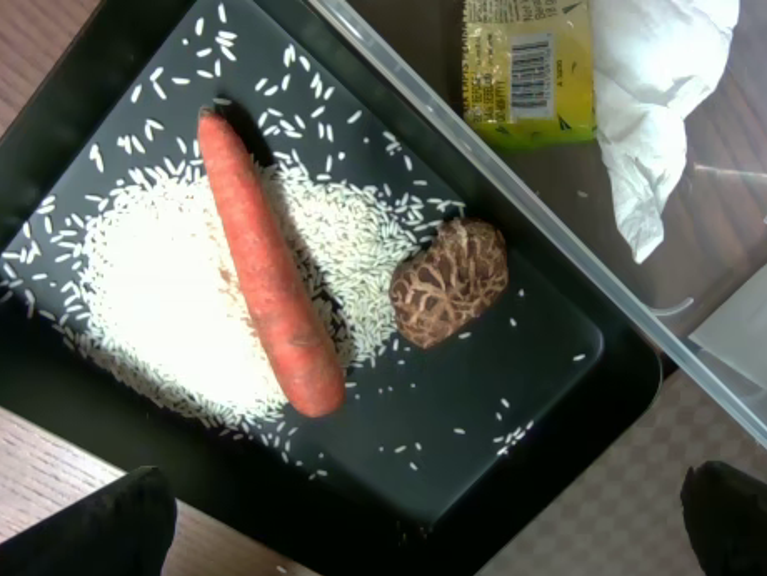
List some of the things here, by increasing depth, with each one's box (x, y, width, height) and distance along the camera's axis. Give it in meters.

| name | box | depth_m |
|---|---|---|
| yellow snack packet | [462, 0, 133, 150] | 0.211 |
| white crumpled tissue | [592, 0, 147, 264] | 0.221 |
| orange carrot | [198, 109, 147, 308] | 0.231 |
| white rice pile | [77, 167, 340, 260] | 0.243 |

